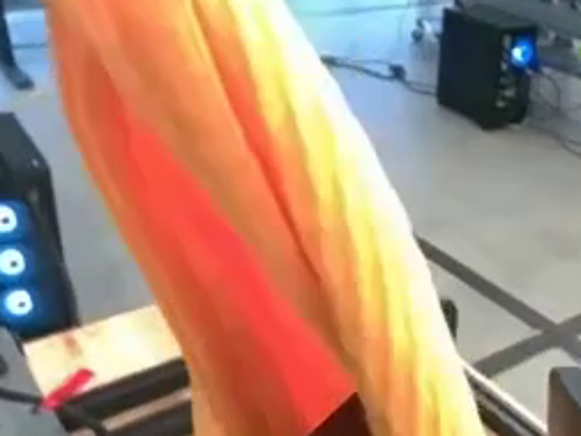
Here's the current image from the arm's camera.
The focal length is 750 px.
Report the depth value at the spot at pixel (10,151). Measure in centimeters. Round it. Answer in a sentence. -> The range from the camera to the spot at pixel (10,151) is 201 centimeters.
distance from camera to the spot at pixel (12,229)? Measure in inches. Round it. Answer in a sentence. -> Measured from the camera, the spot at pixel (12,229) is 77 inches away.
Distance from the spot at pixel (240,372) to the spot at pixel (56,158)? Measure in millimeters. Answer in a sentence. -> distance from the spot at pixel (56,158) to the spot at pixel (240,372) is roughly 3318 millimeters
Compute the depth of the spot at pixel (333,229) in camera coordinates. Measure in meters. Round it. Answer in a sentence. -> The camera is separated from the spot at pixel (333,229) by 0.08 meters.
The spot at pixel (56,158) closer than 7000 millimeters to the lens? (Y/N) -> Y.
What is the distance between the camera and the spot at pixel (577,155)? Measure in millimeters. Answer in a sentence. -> The spot at pixel (577,155) sits 3476 millimeters from the camera.
